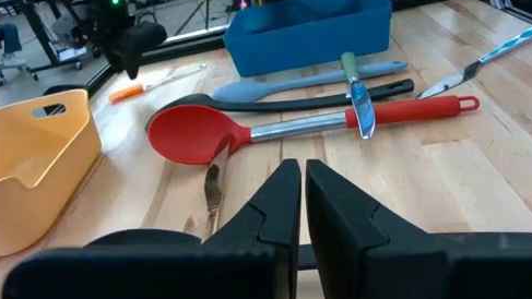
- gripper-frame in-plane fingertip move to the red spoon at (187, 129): left by 10.0 centimeters, down by 9.2 centimeters
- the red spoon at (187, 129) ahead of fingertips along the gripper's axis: 25.6 centimeters
